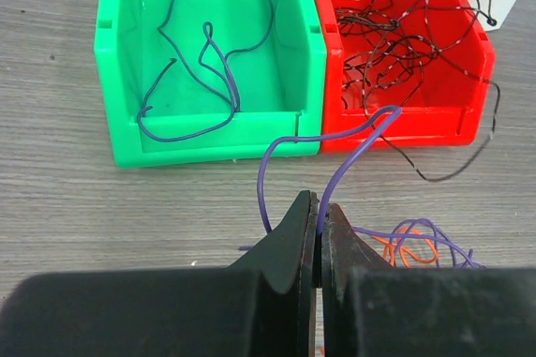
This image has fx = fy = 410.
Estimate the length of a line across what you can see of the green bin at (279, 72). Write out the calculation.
Actual size ≈ 12.0 cm
Edges: (95, 51), (325, 51)
Apparent size = 325 - 95 = 230 px
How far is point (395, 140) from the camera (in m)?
0.280
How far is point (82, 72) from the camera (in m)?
0.276
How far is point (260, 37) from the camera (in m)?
0.326
